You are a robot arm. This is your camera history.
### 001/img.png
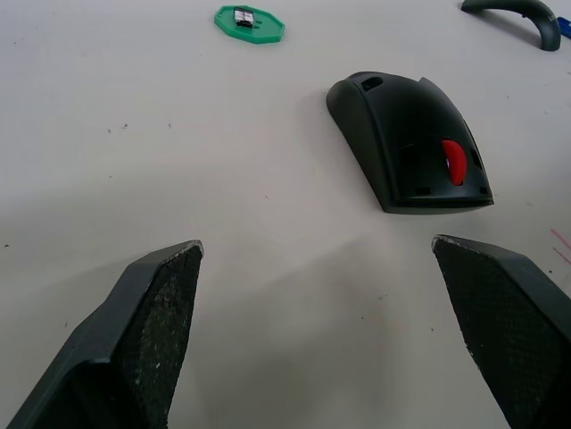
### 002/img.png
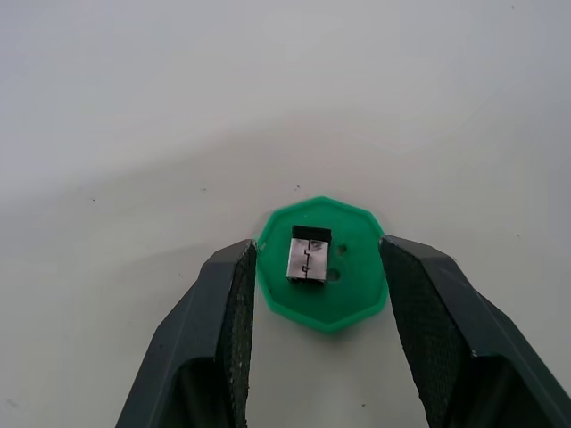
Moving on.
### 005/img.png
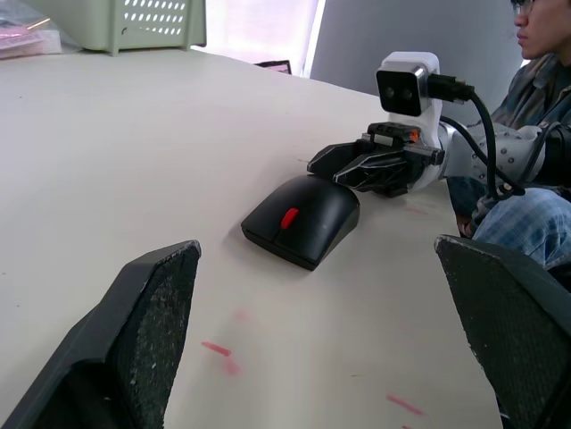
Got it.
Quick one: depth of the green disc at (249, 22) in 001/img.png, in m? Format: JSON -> {"answer_m": 0.215}
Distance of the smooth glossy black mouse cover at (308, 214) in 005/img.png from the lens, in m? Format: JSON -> {"answer_m": 0.236}
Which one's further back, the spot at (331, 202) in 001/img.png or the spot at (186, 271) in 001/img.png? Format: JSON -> {"answer": "spot at (331, 202) in 001/img.png"}
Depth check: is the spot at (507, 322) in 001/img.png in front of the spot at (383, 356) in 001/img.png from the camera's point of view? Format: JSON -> {"answer": true}
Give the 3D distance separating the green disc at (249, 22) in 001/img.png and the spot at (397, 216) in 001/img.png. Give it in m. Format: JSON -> {"answer_m": 0.155}
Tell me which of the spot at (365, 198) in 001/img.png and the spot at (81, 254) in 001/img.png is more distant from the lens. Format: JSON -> {"answer": "spot at (365, 198) in 001/img.png"}
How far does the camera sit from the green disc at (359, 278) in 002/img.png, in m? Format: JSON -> {"answer_m": 0.113}
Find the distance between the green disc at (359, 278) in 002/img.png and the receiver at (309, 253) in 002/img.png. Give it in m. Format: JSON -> {"answer_m": 0.018}
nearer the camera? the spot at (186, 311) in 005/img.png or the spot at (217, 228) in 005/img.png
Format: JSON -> {"answer": "spot at (186, 311) in 005/img.png"}
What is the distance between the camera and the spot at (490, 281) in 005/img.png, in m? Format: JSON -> {"answer_m": 0.077}
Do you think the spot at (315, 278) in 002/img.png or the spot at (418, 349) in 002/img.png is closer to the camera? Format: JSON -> {"answer": "spot at (418, 349) in 002/img.png"}
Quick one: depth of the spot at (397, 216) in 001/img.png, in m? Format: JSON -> {"answer_m": 0.149}
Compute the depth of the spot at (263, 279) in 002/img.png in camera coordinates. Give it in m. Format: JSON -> {"answer_m": 0.114}
